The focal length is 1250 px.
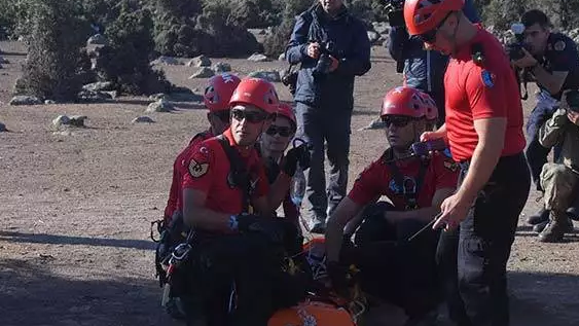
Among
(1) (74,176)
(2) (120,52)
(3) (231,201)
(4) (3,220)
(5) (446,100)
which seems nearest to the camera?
(5) (446,100)

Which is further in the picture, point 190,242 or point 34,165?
point 34,165

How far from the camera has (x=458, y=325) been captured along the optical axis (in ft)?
19.2

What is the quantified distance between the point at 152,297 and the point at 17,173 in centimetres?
669

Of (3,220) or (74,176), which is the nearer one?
(3,220)

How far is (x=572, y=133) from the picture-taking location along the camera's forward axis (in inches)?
340

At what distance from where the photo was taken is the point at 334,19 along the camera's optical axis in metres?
8.87

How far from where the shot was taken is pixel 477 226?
5096mm

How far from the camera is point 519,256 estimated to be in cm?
827

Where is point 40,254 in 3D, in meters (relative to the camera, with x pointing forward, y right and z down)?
(8.27, -1.63, 0.60)

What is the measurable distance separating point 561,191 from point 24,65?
17.3m

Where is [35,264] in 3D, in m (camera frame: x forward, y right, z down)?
(7.86, -1.58, 0.64)

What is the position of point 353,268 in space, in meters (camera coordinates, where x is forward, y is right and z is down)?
(6.43, 0.33, 0.55)

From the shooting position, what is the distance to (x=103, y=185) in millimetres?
12499

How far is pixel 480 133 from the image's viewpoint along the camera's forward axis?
4825mm

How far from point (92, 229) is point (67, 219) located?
2.08 feet

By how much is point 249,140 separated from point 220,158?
0.19 metres

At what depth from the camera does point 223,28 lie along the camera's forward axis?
119 ft

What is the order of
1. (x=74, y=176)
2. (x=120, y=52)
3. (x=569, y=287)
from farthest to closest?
(x=120, y=52) > (x=74, y=176) > (x=569, y=287)

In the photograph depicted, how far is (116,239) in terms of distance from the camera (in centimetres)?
894

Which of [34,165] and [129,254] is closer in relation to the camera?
[129,254]

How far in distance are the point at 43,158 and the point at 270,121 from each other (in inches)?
340

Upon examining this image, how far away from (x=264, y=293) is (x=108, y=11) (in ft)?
86.9
